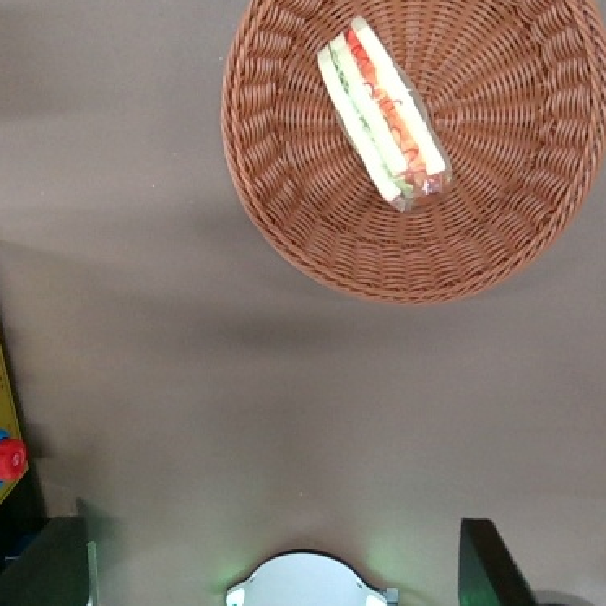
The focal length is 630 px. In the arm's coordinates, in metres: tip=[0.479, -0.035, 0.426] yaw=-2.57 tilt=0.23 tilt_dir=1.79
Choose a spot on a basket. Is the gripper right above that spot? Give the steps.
Basket: pixel (481, 12)
Where the gripper would land: (346, 207)
Gap right in the picture: about 0.103 m
Gap up in the picture: about 0.153 m
Picture right, in the arm's axes = (cos(yaw), sin(yaw)) = (cos(-2.57), sin(-2.57)) = (-0.841, -0.541)
Picture up, in the arm's axes = (-sin(yaw), cos(yaw)) = (0.541, -0.841)
Move = gap right * picture right + gap up * picture up = 0.103 * (-0.841, -0.541) + 0.153 * (0.541, -0.841) = (-0.004, -0.184) m
Target = tip + move = (0.479, -0.035) + (-0.004, -0.184) = (0.475, -0.219) m
Distance to move = sqrt((-0.004)^2 + (-0.184)^2) = 0.184 m
Lined up (within 0.02 m)? 0.184 >= 0.02, so no
